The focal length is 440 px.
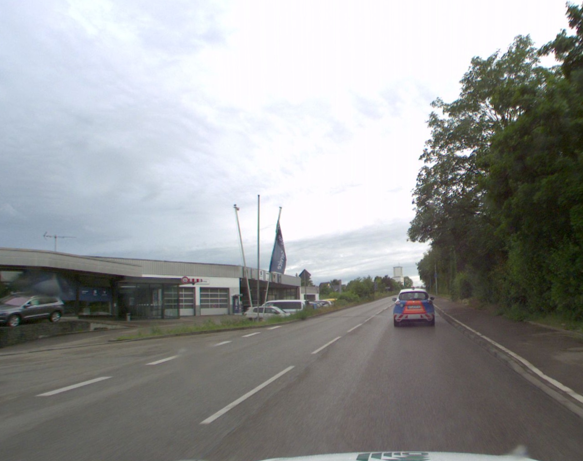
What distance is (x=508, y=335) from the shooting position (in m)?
10.9

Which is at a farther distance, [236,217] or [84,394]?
[236,217]

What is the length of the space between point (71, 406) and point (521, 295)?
15.7m

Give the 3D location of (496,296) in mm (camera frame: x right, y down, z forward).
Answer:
(10446, 3235, 20681)

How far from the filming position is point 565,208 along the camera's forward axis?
11.5 m

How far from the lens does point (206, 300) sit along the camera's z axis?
50247 mm

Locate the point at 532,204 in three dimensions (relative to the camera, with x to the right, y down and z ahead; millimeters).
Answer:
(7118, -812, 11992)

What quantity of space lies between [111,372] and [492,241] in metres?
17.0

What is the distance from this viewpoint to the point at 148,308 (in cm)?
4587

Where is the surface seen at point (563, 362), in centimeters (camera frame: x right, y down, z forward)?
(488, 230, 691)

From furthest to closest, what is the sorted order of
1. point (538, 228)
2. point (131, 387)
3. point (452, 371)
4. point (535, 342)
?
point (538, 228), point (535, 342), point (131, 387), point (452, 371)

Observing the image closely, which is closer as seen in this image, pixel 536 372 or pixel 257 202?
pixel 536 372

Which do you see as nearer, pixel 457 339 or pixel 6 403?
pixel 6 403

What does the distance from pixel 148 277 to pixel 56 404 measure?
40.9 meters

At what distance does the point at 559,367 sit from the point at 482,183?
8.30 m

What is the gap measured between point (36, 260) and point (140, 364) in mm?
23508

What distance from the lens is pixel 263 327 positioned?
20.3m

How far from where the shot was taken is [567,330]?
10.5m

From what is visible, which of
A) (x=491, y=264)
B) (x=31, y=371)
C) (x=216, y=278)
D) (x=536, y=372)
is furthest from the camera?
(x=216, y=278)

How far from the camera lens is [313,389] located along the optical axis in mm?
6574

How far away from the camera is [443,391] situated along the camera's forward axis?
577 centimetres

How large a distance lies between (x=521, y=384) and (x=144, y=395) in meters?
5.80

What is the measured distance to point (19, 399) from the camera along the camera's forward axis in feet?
24.6
